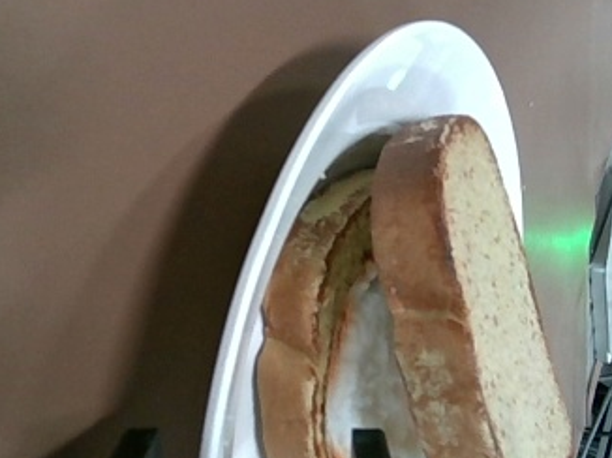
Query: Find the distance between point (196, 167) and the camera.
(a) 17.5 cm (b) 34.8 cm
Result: a
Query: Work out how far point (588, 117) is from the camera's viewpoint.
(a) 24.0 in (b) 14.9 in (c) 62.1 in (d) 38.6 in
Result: a
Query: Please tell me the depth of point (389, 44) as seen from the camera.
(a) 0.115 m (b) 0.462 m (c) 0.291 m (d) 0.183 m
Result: d
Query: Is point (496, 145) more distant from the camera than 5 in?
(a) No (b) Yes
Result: b
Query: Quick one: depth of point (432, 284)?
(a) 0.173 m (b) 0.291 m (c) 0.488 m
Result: a
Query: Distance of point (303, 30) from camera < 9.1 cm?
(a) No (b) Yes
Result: a
